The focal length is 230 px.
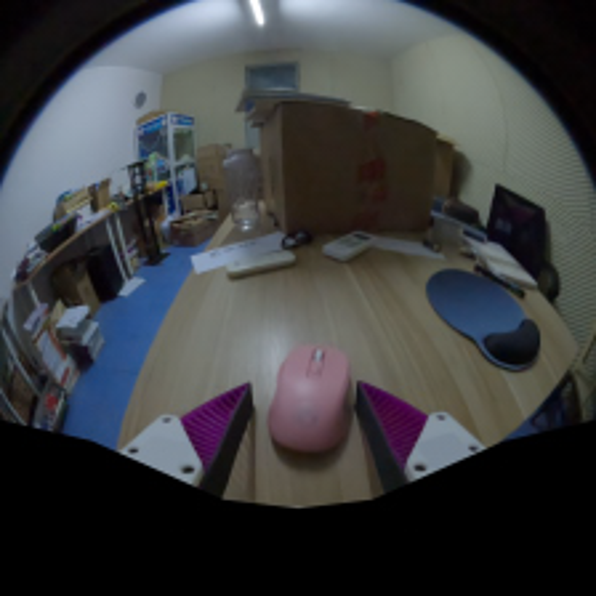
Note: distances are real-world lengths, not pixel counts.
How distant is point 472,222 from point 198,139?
12.706ft

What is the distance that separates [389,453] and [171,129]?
3585 mm

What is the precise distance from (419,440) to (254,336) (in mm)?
214

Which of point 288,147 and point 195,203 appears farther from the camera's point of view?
point 195,203

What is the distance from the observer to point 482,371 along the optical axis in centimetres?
19.4

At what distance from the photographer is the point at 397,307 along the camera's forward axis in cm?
30.1

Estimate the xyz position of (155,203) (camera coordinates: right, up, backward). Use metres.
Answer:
(-1.821, 1.197, -2.377)

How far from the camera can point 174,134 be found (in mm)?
2278

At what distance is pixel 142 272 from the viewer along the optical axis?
77.65 inches

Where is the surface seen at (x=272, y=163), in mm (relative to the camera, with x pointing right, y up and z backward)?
(-64, 333, -510)

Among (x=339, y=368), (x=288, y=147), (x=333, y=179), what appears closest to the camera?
(x=339, y=368)

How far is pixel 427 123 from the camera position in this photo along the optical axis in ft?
6.286

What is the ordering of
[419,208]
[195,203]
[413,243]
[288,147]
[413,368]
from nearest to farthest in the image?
[413,368], [288,147], [413,243], [419,208], [195,203]

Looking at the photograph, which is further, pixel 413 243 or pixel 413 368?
pixel 413 243

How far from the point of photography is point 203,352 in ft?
0.793

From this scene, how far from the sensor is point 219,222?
2.725m

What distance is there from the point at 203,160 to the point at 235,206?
2912 millimetres

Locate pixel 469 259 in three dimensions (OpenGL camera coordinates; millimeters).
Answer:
(410, 91, -440)

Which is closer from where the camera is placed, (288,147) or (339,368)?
(339,368)

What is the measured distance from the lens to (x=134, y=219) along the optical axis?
2090 mm

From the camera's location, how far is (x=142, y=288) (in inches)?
68.00

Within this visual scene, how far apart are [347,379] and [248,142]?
3.803 meters

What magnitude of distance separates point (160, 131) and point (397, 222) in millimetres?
3449
